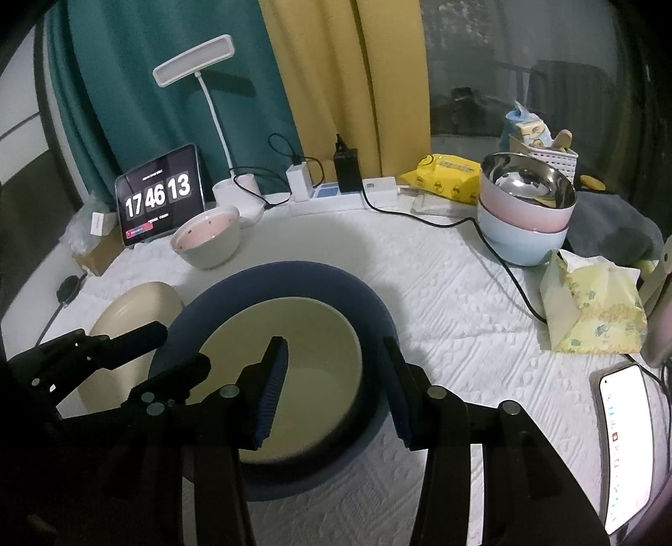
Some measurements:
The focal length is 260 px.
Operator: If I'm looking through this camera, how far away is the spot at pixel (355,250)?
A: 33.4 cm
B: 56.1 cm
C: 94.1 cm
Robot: A: 33.4 cm
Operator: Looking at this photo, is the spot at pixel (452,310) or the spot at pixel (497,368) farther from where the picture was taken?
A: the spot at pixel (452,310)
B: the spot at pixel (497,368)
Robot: A: the spot at pixel (452,310)
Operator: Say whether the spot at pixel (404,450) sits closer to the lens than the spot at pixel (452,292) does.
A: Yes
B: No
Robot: A: Yes
